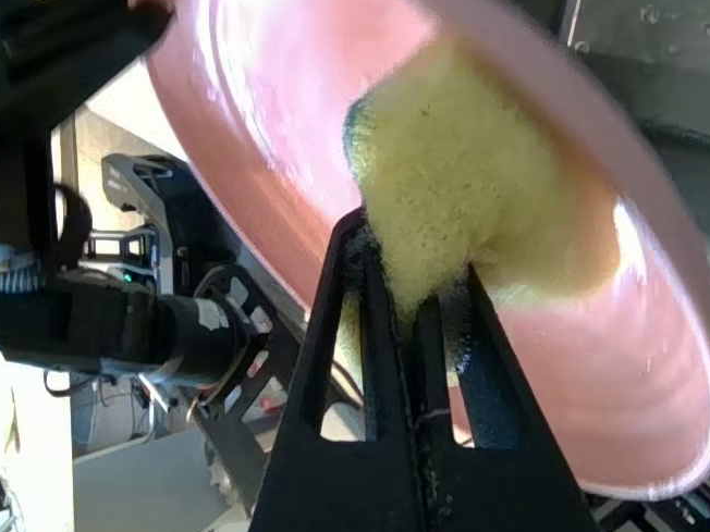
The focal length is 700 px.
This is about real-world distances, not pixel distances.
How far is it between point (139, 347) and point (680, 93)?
1.594ft

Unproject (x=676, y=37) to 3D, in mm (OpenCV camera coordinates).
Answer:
(248, -177, 547)

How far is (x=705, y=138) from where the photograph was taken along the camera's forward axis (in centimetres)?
53.3

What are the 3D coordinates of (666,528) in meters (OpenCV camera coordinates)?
(0.441, 0.372, 1.010)

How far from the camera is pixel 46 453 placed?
4.832 ft

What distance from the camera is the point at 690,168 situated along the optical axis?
473 millimetres

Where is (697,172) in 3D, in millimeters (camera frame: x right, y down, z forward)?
(224, -62, 468)

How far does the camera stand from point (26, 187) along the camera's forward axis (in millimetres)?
239

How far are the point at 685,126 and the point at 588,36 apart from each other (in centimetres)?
12.0

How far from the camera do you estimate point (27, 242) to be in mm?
233

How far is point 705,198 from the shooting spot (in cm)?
41.1

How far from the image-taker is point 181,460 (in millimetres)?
2361

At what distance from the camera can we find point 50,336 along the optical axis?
540 mm

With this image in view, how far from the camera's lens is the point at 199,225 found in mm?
2408
